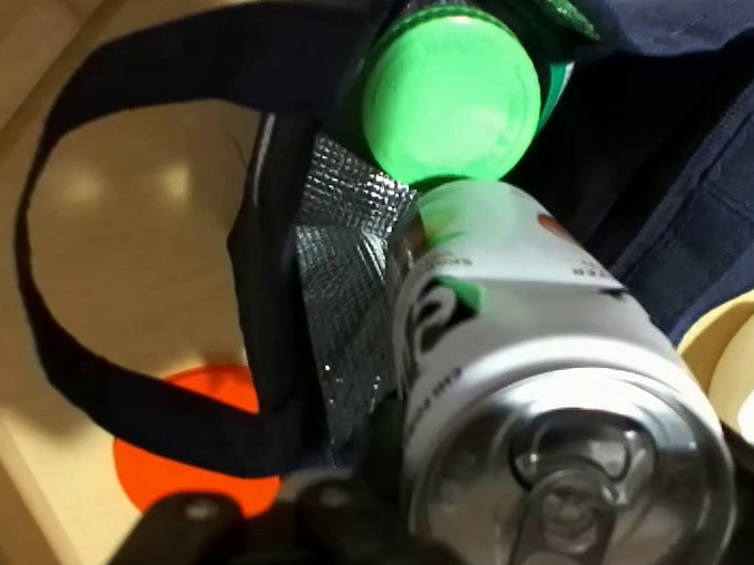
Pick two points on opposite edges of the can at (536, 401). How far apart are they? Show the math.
Physical span ≈ 5.1 cm
Edges: (404, 408), (701, 393)
Apparent span = √((701 - 404)² + (408 - 393)²) = 297 px
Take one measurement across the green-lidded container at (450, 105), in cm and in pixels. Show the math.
Physical span ≈ 5.8 cm
Edges: (362, 98), (540, 88)
Apparent span = √((540 - 362)² + (98 - 88)²) = 178 px
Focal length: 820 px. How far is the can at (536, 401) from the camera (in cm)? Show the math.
Distance = focal length · physical span / apparent span = 820 · 5.1 / 297 = 14.1 cm
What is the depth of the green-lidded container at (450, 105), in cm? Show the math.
Distance = focal length · physical span / apparent span = 820 · 5.8 / 178 = 26.7 cm
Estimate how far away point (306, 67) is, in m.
0.191
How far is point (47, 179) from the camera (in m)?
0.465
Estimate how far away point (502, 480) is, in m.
0.141
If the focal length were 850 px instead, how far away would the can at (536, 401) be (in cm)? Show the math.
Distance = focal length · physical span / apparent span = 850 · 5.1 / 297 = 14.6 cm
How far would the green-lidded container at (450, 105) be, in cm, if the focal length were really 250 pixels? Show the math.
Distance = focal length · physical span / apparent span = 250 · 5.8 / 178 = 8.1 cm
